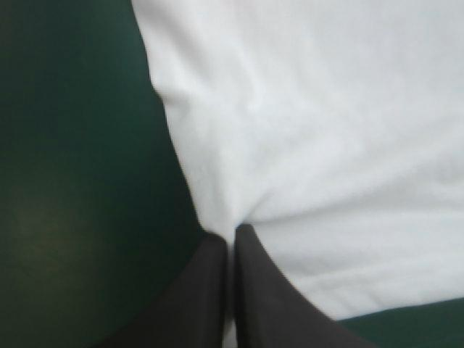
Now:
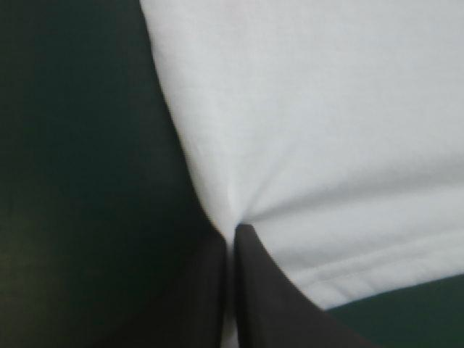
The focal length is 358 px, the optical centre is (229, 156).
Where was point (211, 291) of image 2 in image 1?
on the gripper
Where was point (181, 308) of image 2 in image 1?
on the gripper
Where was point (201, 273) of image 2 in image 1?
on the gripper
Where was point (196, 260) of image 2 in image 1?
on the gripper
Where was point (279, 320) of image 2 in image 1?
on the gripper
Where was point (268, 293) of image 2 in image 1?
on the gripper
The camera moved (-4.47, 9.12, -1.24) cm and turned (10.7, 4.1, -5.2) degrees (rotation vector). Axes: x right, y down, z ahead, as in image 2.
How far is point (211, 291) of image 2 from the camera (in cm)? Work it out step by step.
Match in image 1: it moves with the camera, so can't triangulate
Depth: about 7.9 cm
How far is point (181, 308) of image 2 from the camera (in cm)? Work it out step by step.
Match in image 1: it moves with the camera, so can't triangulate
Depth: about 7.1 cm
